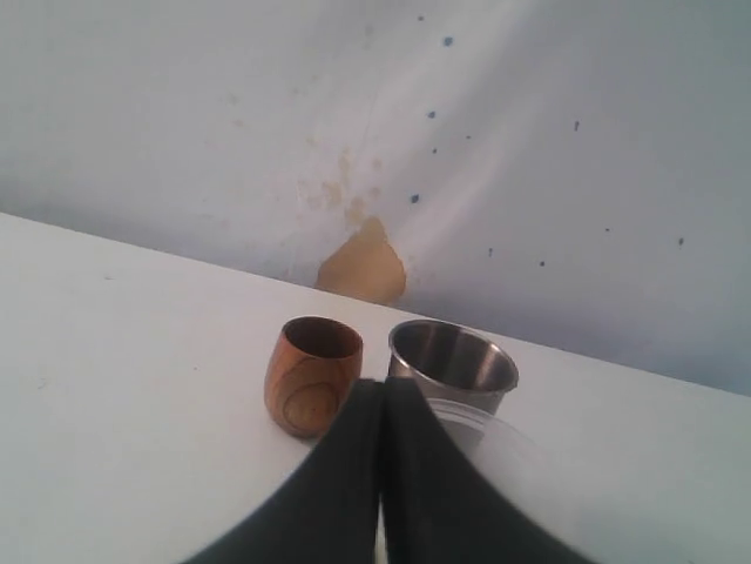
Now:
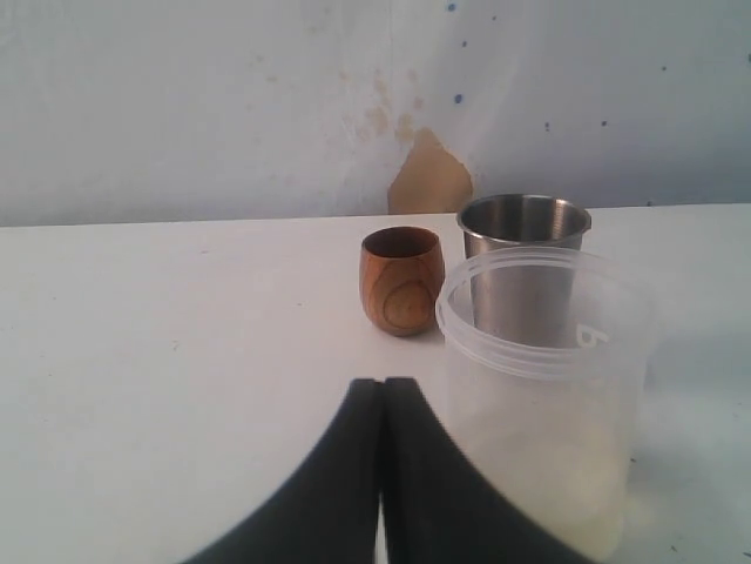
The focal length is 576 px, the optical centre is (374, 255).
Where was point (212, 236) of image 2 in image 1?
[123, 260]
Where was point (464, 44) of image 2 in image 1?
[434, 150]
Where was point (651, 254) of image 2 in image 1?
[556, 407]
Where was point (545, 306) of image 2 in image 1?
hidden
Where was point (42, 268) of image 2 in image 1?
out of view
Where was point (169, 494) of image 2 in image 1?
out of view
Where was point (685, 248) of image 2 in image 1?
[587, 409]
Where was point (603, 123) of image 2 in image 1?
[541, 263]
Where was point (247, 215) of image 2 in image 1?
[167, 246]
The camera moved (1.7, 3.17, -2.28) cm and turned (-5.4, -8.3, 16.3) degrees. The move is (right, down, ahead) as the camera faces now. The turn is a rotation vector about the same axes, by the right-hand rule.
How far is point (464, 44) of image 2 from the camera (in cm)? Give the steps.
Same point in image 1: (434, 150)
Lens distortion: small
With the camera's turn undone = (434, 150) rotated by (5.4, 8.3, -16.3) degrees = (480, 65)
Parallax in y = 65 - 44 = 21 px
Pixels from centre = 65 - 255 = -190 px
Depth = (focal length × move down - pixels from centre × move ahead) / parallax = (576 × 3.17 - (-190) × (-2.28)) / 21 = (1825.92 - 433.2) / 21 = 1392.72 / 21 = 66.3 cm
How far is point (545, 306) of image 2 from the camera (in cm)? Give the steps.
Same point in image 1: hidden, so can't triangulate
Depth by eye ≈ 33.2 cm
